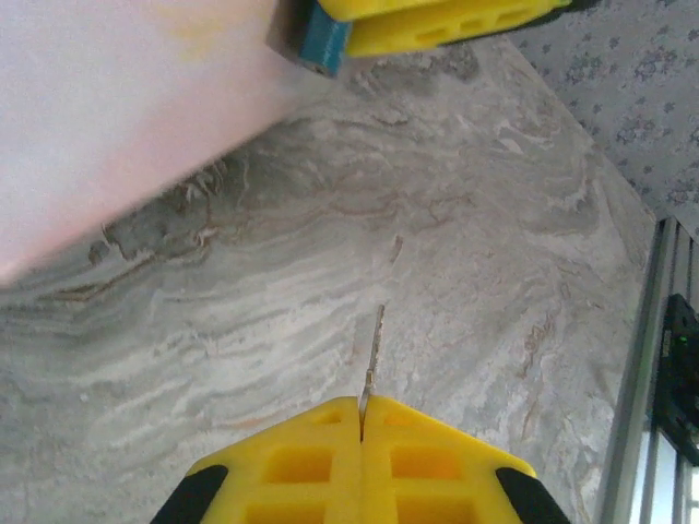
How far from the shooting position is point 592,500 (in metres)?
0.257

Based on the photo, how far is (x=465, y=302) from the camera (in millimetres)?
278

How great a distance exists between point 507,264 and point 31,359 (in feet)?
0.956

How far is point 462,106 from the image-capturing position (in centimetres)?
41.0

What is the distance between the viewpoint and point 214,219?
20.5cm

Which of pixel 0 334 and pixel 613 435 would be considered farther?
pixel 613 435

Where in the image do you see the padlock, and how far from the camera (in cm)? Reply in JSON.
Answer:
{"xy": [314, 40], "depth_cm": 10.5}

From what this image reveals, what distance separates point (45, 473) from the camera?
131mm

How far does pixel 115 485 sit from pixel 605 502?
0.905 feet

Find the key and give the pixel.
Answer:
[374, 349]

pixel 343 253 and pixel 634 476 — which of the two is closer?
pixel 343 253

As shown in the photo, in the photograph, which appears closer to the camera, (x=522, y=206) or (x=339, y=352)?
(x=339, y=352)

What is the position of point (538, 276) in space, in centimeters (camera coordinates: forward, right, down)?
(34.2, 14.7, 1.1)

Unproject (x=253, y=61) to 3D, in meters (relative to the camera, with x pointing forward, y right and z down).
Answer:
(0.113, -0.027, -0.053)

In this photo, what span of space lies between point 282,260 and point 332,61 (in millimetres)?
122

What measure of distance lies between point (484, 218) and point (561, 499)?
7.70 inches

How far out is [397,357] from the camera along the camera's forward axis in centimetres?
22.7

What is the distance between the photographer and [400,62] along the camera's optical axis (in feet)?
1.252

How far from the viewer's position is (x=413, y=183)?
0.307 meters
